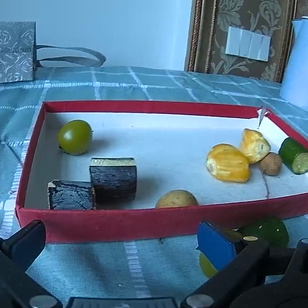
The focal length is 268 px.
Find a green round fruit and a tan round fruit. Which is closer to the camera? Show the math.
Green round fruit: at (75, 136), depth ≈ 25.6 cm
Tan round fruit: at (176, 199), depth ≈ 18.3 cm
Compare the depths: 18.3 < 25.6
Closer: tan round fruit
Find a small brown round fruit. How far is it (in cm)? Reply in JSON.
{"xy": [270, 163], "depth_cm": 25.9}
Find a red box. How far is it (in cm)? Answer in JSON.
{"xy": [111, 221], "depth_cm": 16.5}
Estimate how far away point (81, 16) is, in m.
0.68
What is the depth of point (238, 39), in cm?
71.9
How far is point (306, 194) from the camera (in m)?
0.19
